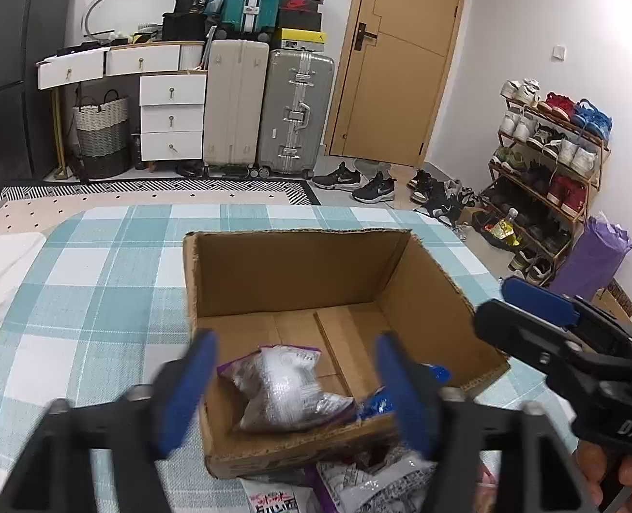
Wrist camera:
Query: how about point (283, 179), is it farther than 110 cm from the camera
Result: Yes
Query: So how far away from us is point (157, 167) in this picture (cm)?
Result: 148.2 cm
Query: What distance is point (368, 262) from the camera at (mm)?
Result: 274 mm
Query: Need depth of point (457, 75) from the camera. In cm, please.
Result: 192.1 cm
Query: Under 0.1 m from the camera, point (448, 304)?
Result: No
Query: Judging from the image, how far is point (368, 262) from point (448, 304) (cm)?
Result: 8.6 cm
